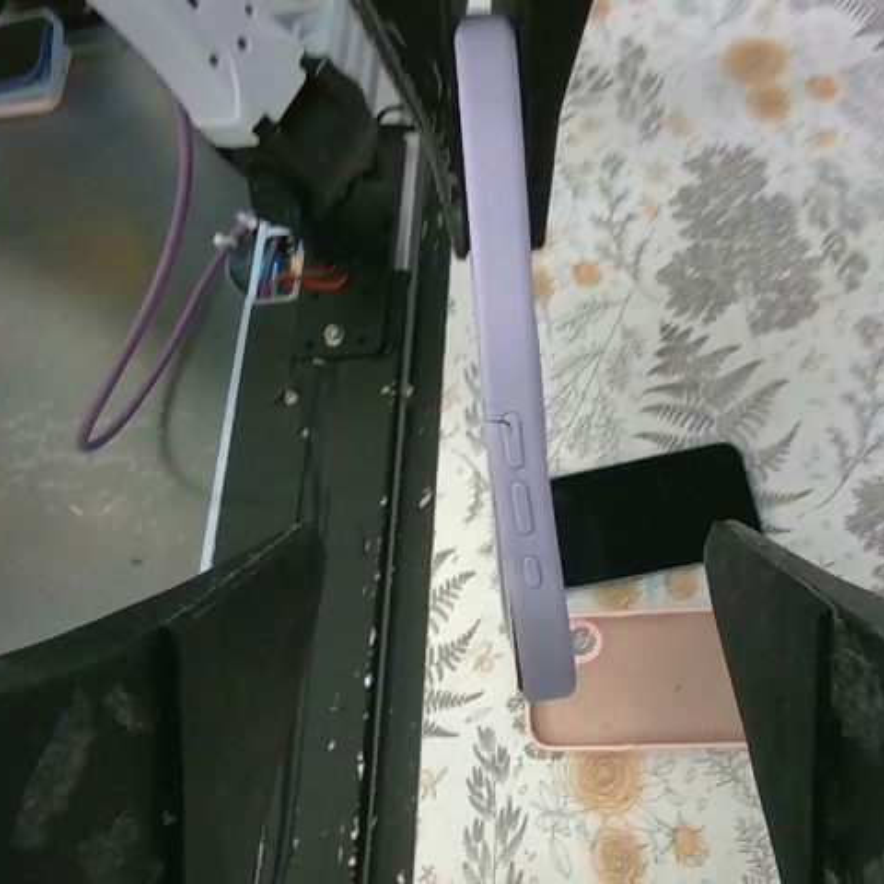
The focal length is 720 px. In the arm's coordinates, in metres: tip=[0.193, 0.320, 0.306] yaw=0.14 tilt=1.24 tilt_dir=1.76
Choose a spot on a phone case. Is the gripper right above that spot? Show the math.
Phone case: at (651, 667)
Where the gripper would land: (510, 546)
Offset right in the picture ≈ 0.031 m
Offset up in the picture ≈ -0.004 m
Picture right, in the arm's axes = (cos(yaw), sin(yaw)) = (cos(0.14), sin(0.14)) = (0.990, 0.140)
Picture up, in the arm's axes = (-sin(yaw), cos(yaw)) = (-0.140, 0.990)
Move = offset right · picture right + offset up · picture up = 0.031 · (0.990, 0.140) + (-0.004) · (-0.140, 0.990) = (0.031, 0.000) m
Goal = tip + move = (0.193, 0.320) + (0.031, 0.000) = (0.224, 0.320) m
Length of the move = √(0.031² + 0.000²) = 0.031 m
Lined up (within 0.02 m)? 0.031 ≥ 0.02, so no
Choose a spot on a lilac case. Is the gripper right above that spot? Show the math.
Lilac case: at (487, 54)
Where the gripper would land: (510, 546)
Offset right in the picture ≈ 0.004 m
Offset up in the picture ≈ 0.085 m
Picture right, in the arm's axes = (cos(yaw), sin(yaw)) = (cos(0.14), sin(0.14)) = (0.990, 0.140)
Picture up, in the arm's axes = (-sin(yaw), cos(yaw)) = (-0.140, 0.990)
Move = offset right · picture right + offset up · picture up = 0.004 · (0.990, 0.140) + 0.085 · (-0.140, 0.990) = (-0.008, 0.085) m
Goal = tip + move = (0.193, 0.320) + (-0.008, 0.085) = (0.185, 0.405) m
Length of the move = √((-0.008)² + 0.085²) = 0.085 m
Lined up (within 0.02 m)? 0.085 ≥ 0.02, so no
